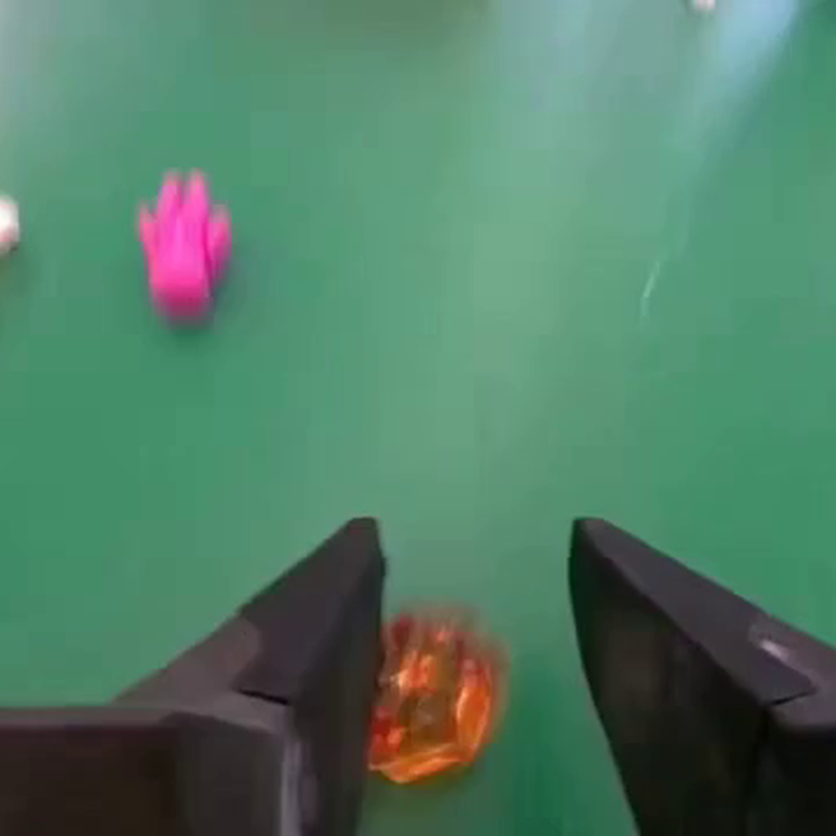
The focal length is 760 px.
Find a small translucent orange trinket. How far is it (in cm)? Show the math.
Pixel: (430, 693)
Edges: (428, 779), (454, 609)
Apparent span = sqrt((454 - 428)^2 + (779 - 609)^2) = 172 px
Actual span: about 2.4 cm
Depth = focal length * actual span / apparent span = 760 * 2.4 / 172 = 10.6 cm
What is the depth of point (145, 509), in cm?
11.7
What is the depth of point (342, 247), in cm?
16.8
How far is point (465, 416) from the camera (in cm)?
14.1
